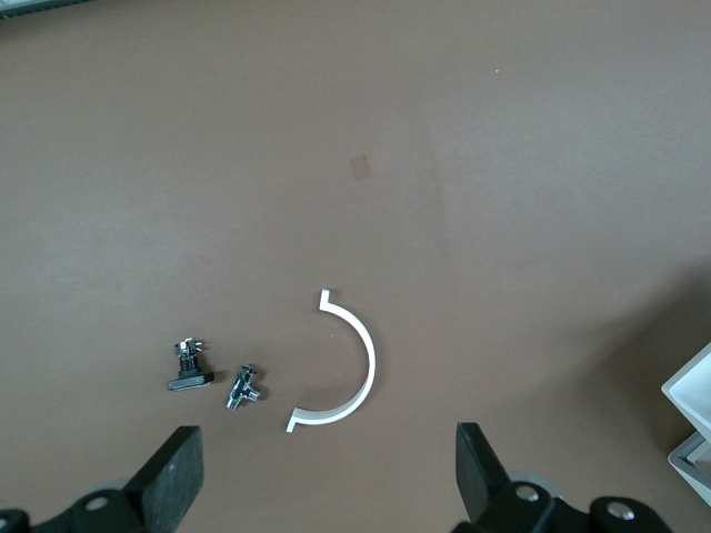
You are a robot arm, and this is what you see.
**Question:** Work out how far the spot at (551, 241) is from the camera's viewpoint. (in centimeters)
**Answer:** 56.5

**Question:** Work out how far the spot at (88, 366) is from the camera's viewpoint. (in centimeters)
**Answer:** 59.0

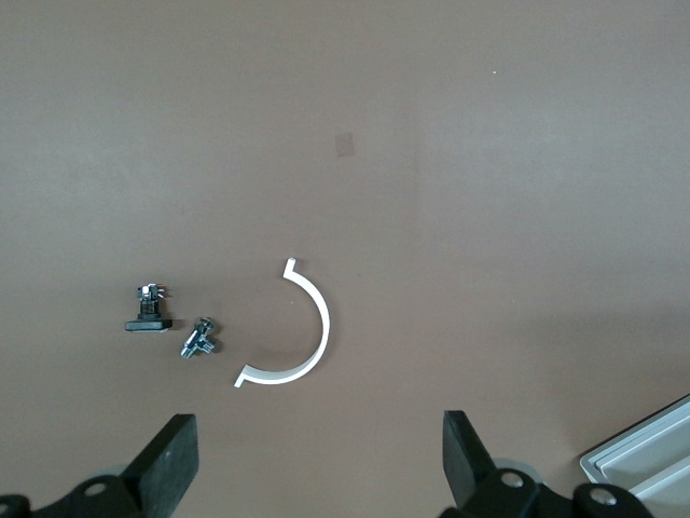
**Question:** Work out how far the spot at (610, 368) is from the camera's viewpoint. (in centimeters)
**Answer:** 59.5

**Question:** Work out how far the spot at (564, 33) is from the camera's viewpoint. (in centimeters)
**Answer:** 53.4

